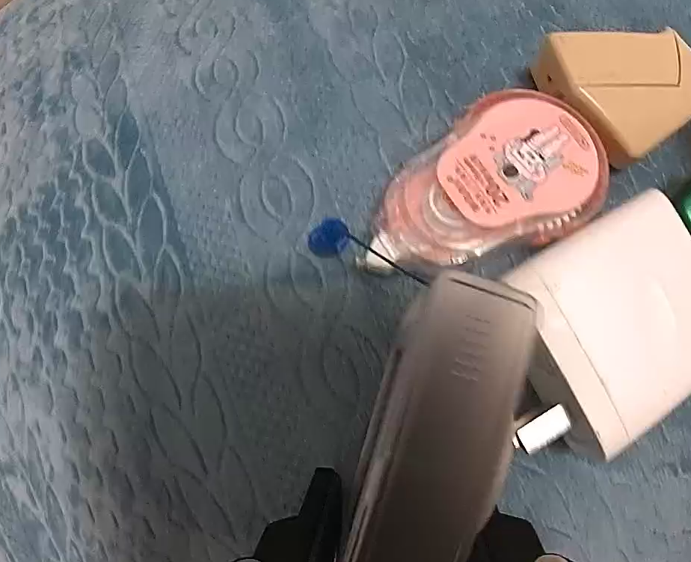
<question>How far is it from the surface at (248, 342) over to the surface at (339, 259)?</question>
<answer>3.4 centimeters</answer>
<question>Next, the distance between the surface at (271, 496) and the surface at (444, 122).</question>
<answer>12.4 centimeters</answer>
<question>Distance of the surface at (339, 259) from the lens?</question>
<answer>The surface at (339, 259) sits about 13.0 centimeters away.</answer>
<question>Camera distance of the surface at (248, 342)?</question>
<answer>12.7 centimeters.</answer>
